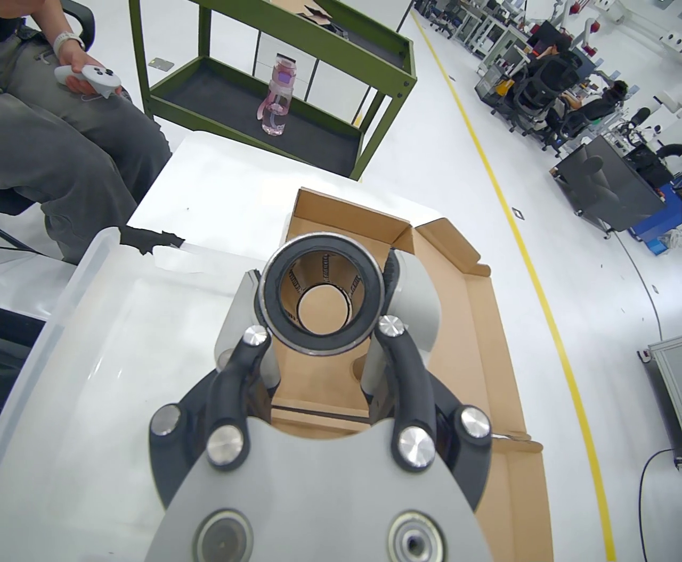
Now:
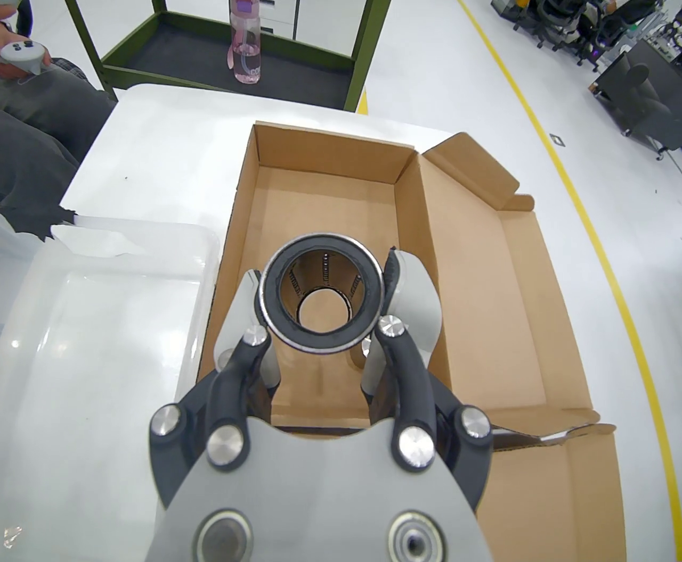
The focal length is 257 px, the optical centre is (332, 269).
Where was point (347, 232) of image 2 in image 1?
hidden
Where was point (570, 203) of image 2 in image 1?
[525, 268]
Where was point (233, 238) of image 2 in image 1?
hidden
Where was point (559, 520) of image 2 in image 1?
[499, 514]
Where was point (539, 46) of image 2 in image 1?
[511, 130]
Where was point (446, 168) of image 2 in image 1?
[430, 239]
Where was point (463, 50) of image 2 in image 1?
[447, 126]
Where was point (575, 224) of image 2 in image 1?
[528, 286]
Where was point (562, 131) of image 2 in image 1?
[523, 206]
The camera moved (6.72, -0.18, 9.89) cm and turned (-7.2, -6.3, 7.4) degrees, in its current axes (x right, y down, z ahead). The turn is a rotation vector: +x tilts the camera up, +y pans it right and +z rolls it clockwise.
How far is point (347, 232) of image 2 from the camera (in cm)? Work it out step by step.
Same point in image 1: hidden, so can't triangulate
Depth ≈ 34.3 cm
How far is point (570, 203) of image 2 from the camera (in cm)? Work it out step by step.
Same point in image 1: (525, 268)
Lens distortion: too large to triangulate
Depth ≈ 143.7 cm
